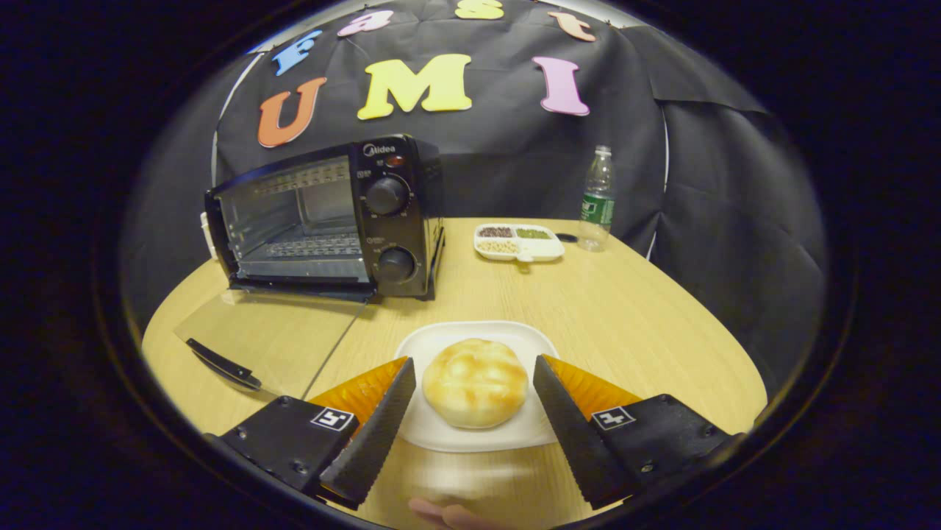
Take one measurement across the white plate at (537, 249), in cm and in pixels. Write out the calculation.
Actual size ≈ 16.1 cm
Opposite edges: (473, 240), (562, 245)
Apparent size = √((562 − 473)² + (245 − 240)²) = 89 px
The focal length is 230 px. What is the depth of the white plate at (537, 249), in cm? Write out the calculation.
Depth = focal length × actual size ÷ apparent size = 230 × 16.1 ÷ 89 = 41.6 cm
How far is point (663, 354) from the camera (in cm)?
17.3
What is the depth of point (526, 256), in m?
0.357
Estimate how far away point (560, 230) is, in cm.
52.0
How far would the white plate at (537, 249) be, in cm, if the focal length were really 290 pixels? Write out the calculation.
Depth = focal length × actual size ÷ apparent size = 290 × 16.1 ÷ 89 = 52.5 cm
